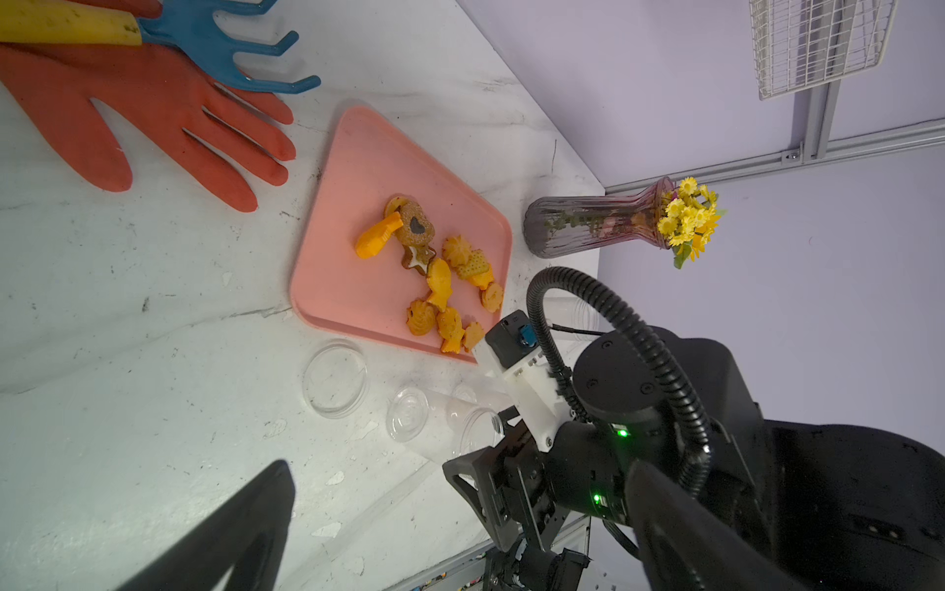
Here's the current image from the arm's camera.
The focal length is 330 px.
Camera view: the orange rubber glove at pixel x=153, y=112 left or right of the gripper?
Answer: left
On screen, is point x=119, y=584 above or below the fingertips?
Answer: below
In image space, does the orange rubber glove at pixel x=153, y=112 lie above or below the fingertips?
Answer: above
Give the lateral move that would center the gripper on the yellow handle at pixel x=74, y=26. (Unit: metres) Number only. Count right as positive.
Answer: -0.23
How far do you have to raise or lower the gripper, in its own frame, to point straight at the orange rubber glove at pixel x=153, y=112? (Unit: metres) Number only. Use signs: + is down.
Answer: -0.09
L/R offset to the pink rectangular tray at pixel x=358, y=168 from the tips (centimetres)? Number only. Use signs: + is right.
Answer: -11
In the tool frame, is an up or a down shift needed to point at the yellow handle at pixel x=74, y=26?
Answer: up
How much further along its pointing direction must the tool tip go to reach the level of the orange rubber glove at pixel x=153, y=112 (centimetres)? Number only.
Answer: 19
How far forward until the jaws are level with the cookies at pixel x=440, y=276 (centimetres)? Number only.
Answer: 32
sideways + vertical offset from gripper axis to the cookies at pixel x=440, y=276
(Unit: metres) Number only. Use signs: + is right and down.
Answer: -0.03, 0.08
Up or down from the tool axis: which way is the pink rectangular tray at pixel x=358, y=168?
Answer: up
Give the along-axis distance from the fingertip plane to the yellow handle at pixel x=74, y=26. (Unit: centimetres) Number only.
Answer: 18
